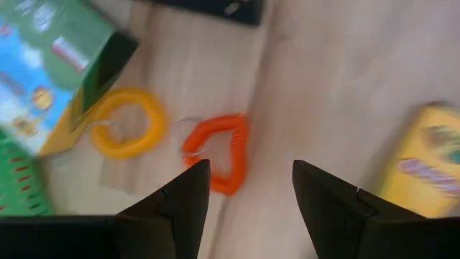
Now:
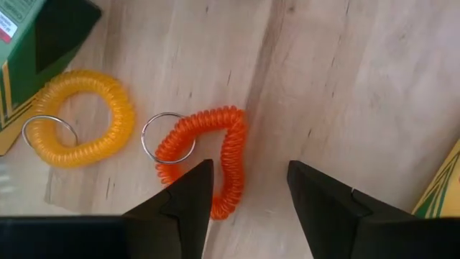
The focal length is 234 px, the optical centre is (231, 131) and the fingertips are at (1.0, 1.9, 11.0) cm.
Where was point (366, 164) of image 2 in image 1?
[340, 152]
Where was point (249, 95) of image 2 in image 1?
[249, 104]
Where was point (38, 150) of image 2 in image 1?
[95, 146]
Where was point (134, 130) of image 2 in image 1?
[165, 131]
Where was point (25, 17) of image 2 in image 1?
[92, 56]
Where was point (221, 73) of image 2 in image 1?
[228, 88]
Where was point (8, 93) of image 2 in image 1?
[79, 107]
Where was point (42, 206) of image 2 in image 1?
[96, 187]
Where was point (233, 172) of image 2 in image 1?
[238, 160]
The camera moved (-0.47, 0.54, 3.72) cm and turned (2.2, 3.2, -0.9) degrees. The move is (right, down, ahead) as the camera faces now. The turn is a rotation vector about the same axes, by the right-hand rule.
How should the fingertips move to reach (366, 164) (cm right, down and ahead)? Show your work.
Same point in image 1: (340, 152)
Lens distortion: small
Without the rotation = (340, 152) rotated by (-2.2, -3.2, 0.9) degrees = (325, 162)
Parallax in x = 325 − 366 = -41 px
Pixels from centre = 325 − 231 = 94 px
Depth = (focal length × move right − pixels from centre × move ahead) ÷ parallax = (234 × (-0.47) − 94 × 3.72) ÷ (-41) = (-109.98 − 349.68) ÷ (-41) = -459.66 ÷ (-41) = 11.2 cm
Right of the camera = (x − centre x) × depth ÷ focal length = (366 − 231) × 11.2 ÷ 234 = 6.5 cm
Down from the camera = (y − centre y) × depth ÷ focal length = (164 − 131) × 11.2 ÷ 234 = 1.6 cm
Offset = (right, down, depth) − fingertips = (6.5, 1.6, 11.2) − (1.0, 1.9, 11.0) = (5.5, -0.3, 0.2) cm
Between the fingers? no
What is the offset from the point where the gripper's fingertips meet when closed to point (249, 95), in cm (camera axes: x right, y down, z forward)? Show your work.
Same point in image 1: (249, 104)
Lens distortion: small
Without the rotation = (249, 104) rotated by (-2.2, -3.2, 0.9) degrees = (236, 113)
Parallax in y = 113 − 95 = 18 px
Pixels from centre = 113 − 131 = -18 px
Depth = (focal length × move down − pixels from centre × move ahead) ÷ parallax = (234 × 0.54 − (-18) × 3.72) ÷ 18 = (126.36 − (-66.96)) ÷ 18 = 193.32 ÷ 18 = 10.7 cm
Right of the camera = (x − centre x) × depth ÷ focal length = (249 − 231) × 10.7 ÷ 234 = 0.8 cm
Down from the camera = (y − centre y) × depth ÷ focal length = (95 − 131) × 10.7 ÷ 234 = -1.6 cm
Offset = (right, down, depth) − fingertips = (0.8, -1.6, 10.7) − (1.0, 1.9, 11.0) = (-0.2, -3.5, -0.3) cm
Between the fingers? no
